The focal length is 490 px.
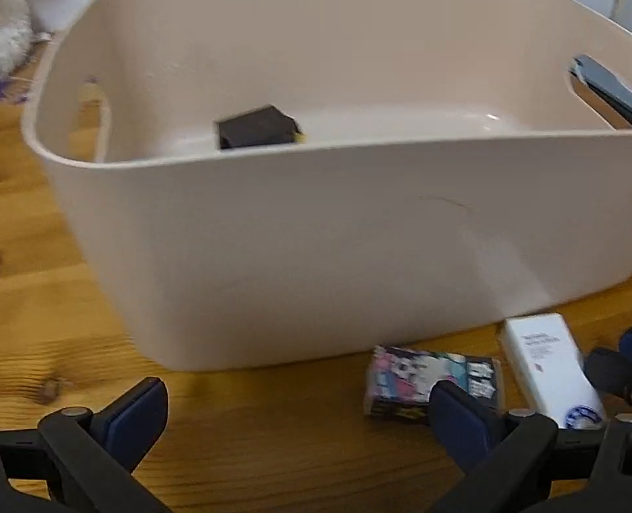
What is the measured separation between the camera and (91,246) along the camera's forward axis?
139mm

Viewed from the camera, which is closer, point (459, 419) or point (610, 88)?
point (459, 419)

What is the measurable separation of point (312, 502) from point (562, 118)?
293mm

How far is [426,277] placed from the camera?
0.17 metres

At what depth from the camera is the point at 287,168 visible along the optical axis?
118 mm

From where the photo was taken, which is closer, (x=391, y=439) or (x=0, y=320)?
(x=391, y=439)

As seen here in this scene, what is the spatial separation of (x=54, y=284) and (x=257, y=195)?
17.4 centimetres

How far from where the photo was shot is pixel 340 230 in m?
0.14

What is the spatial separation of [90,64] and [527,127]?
30.1 cm

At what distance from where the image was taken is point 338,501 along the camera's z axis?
17.1cm

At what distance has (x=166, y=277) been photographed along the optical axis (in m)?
0.14

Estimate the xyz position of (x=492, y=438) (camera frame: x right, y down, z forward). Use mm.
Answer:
(42, 42, 104)

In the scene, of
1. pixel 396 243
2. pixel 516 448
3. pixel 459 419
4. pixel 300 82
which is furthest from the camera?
pixel 300 82

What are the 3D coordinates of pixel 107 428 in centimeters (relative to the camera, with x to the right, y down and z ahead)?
(-5.0, 4.1, 10.4)

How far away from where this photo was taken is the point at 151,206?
120 mm

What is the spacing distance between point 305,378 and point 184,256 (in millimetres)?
94

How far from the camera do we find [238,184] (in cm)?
11.9

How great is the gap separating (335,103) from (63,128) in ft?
0.70

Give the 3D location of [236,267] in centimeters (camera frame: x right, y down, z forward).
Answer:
(-2.4, 0.3, 14.6)

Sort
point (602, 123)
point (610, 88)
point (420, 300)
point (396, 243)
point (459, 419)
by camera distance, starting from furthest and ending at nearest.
point (610, 88), point (602, 123), point (420, 300), point (396, 243), point (459, 419)

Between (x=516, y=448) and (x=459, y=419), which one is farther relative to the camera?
(x=459, y=419)

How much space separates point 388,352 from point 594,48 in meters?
0.24

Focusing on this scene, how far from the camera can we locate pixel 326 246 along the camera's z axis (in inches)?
5.72
